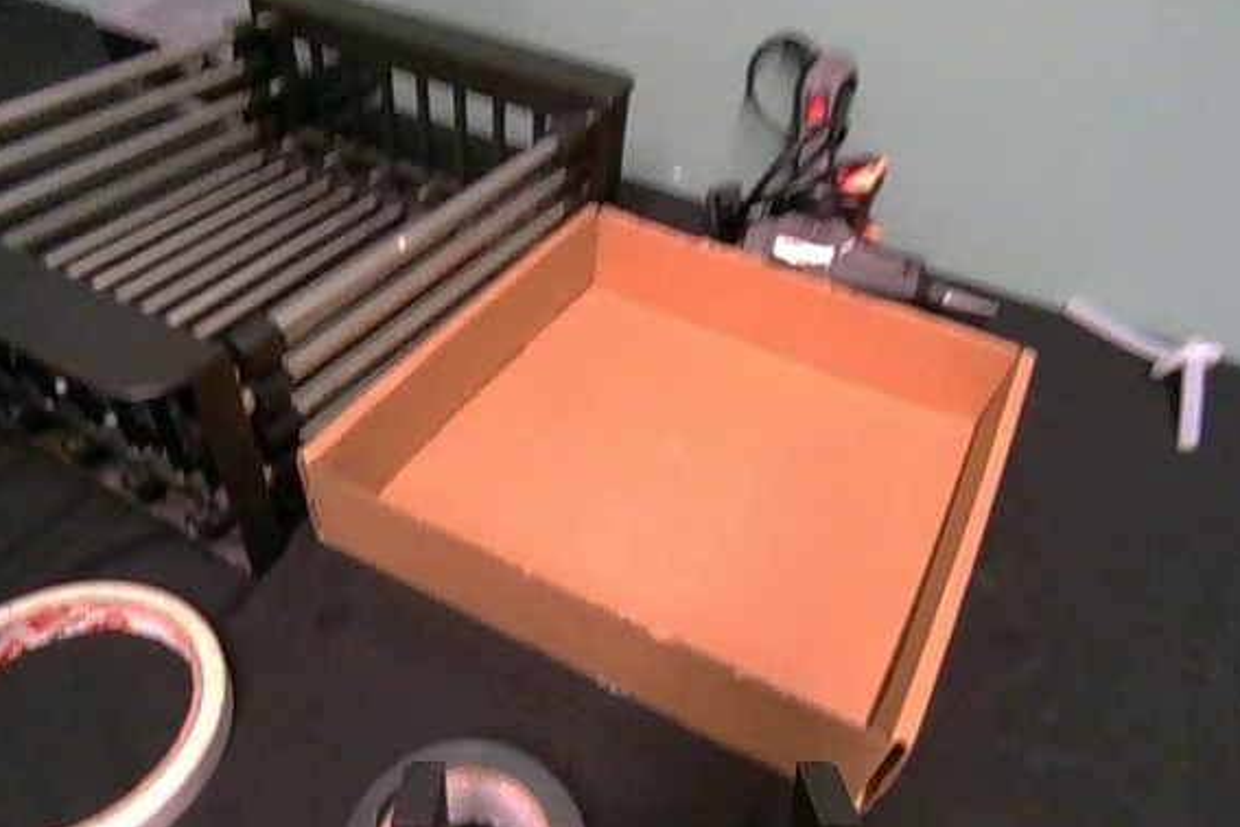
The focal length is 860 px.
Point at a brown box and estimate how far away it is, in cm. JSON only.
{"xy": [700, 471], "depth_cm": 33.4}
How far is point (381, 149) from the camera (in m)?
0.459
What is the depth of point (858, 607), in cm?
29.3
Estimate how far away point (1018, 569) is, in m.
0.311
